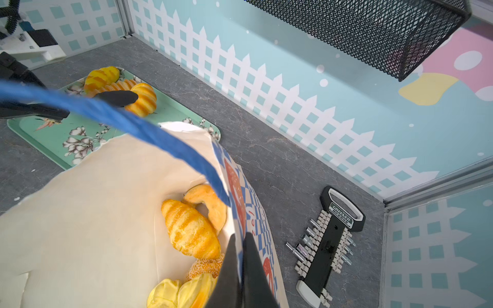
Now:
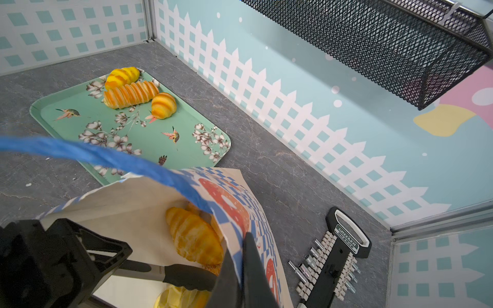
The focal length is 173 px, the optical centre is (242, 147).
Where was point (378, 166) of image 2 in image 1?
[368, 142]
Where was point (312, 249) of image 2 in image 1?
[308, 229]
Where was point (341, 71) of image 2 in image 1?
[325, 49]
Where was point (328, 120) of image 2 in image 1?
[316, 101]
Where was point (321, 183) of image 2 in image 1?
[313, 164]
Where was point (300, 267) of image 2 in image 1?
[297, 247]
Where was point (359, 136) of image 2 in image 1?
[347, 114]
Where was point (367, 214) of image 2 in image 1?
[360, 190]
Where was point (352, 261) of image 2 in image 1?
[347, 236]
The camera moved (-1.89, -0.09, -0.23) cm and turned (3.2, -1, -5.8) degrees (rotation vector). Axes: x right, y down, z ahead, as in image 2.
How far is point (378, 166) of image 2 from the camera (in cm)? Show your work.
Same point in image 1: (368, 142)
Lens distortion: small
With the camera's turn undone = (368, 142) rotated by (-3.2, 1, 5.8) degrees = (372, 165)
Shift in x = 372 - 378 = -6 px, too small to triangulate
Depth ≈ 49.7 cm
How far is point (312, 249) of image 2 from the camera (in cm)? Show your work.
Same point in image 1: (308, 229)
Lens distortion: small, but non-square pixels can throw off triangulation
Depth ≈ 42.8 cm
